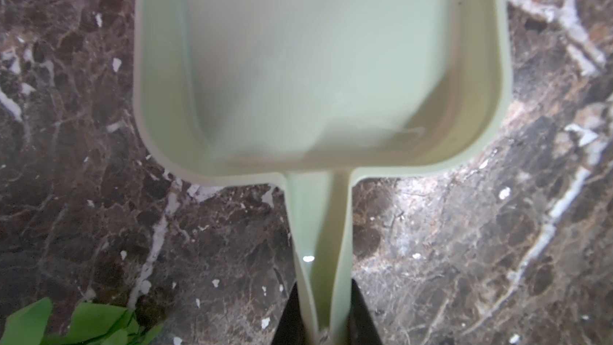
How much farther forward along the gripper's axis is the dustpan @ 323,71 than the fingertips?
4.8cm in the pointing direction.
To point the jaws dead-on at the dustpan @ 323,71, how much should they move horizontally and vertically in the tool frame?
Move the gripper 0.1cm to the right and 7.0cm up.
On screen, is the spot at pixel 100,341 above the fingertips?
No.
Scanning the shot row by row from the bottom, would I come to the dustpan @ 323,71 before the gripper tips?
No.
